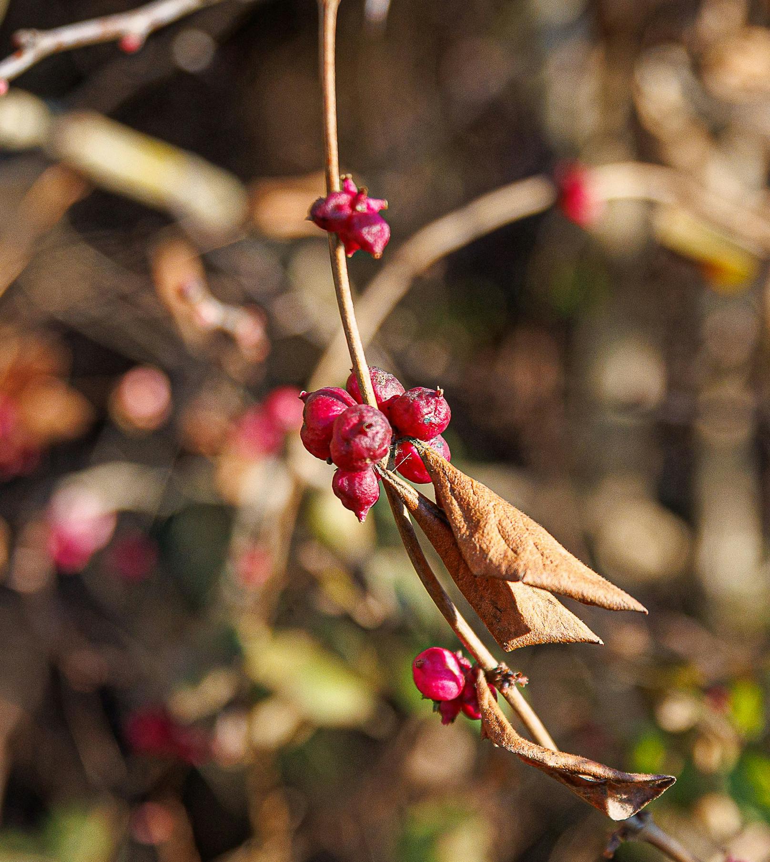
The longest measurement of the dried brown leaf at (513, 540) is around 27 mm.
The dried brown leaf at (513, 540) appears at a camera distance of 107 mm.
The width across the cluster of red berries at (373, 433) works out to 16 mm.
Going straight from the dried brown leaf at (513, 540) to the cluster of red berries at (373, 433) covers 18 mm.
